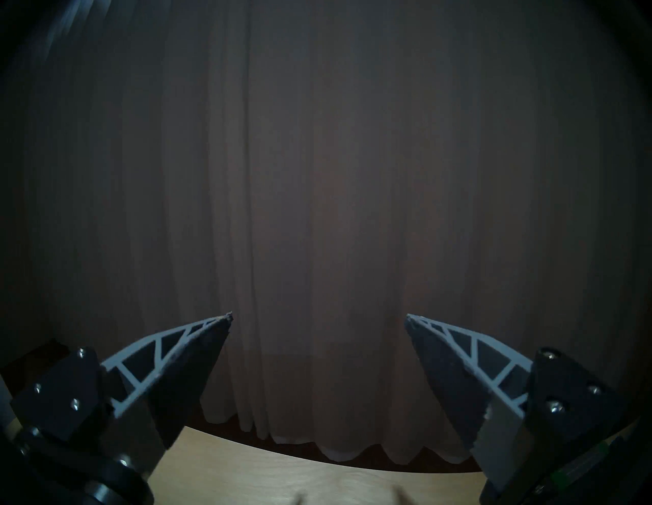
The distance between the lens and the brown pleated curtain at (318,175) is 66.2 cm.
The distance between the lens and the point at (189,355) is 7.7 cm.
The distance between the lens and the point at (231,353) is 89.7 cm.
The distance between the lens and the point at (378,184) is 63.6 cm.
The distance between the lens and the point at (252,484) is 22.0 cm.
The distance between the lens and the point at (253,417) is 97.8 cm.
